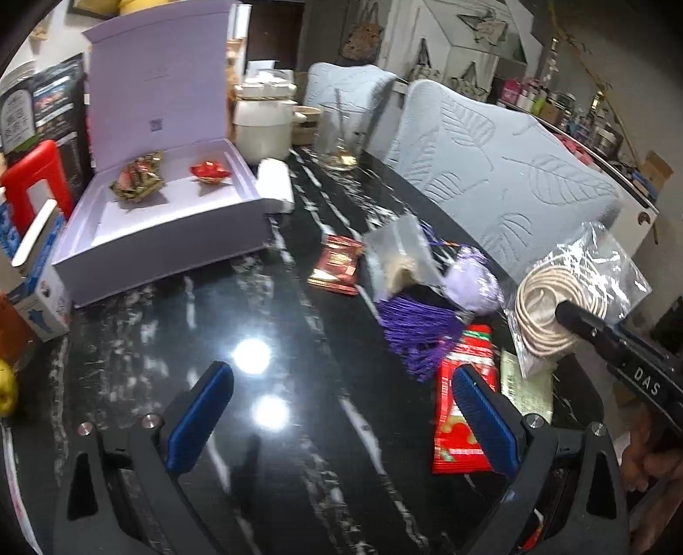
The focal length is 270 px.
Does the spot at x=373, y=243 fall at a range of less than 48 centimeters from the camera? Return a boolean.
True
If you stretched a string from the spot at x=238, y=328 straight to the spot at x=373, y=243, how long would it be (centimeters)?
About 15.1 centimeters.
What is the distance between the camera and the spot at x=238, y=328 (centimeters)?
The depth is 19.4 centimeters.
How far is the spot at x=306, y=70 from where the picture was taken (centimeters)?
273.6 centimeters from the camera.
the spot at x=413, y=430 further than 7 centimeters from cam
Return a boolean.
True
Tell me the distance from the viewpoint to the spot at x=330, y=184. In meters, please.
That's 0.388 meters.
